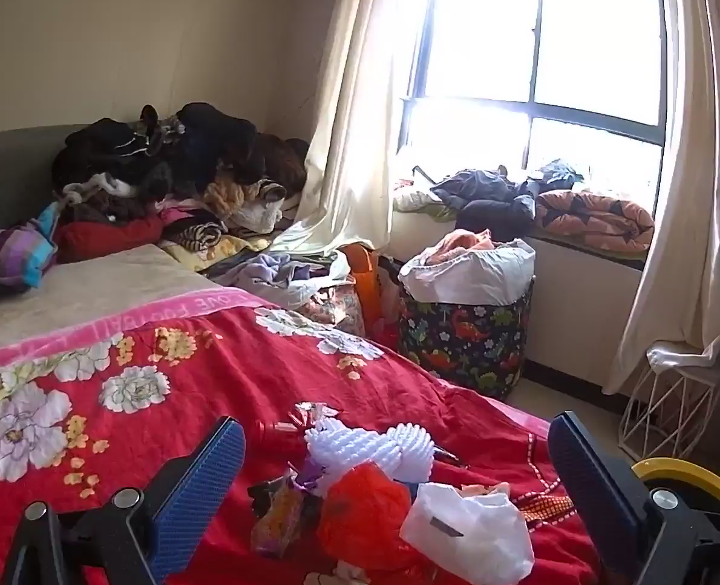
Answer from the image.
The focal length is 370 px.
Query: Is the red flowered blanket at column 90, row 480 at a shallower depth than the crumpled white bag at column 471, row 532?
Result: nope
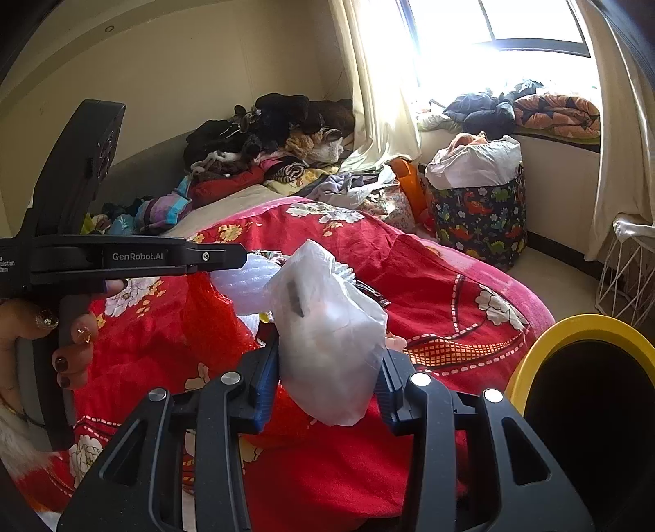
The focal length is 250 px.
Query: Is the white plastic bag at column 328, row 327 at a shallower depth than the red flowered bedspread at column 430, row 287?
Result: yep
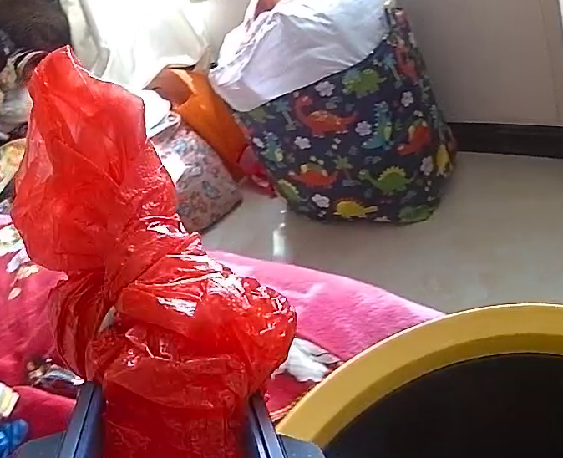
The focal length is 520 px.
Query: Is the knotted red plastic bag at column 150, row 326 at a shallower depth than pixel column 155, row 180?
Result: yep
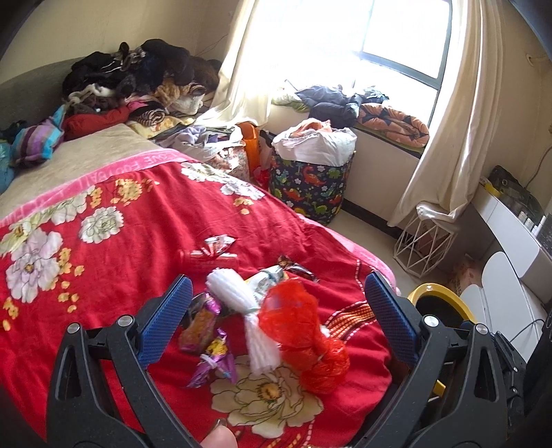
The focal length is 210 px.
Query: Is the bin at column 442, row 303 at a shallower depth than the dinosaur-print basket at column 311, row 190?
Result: yep
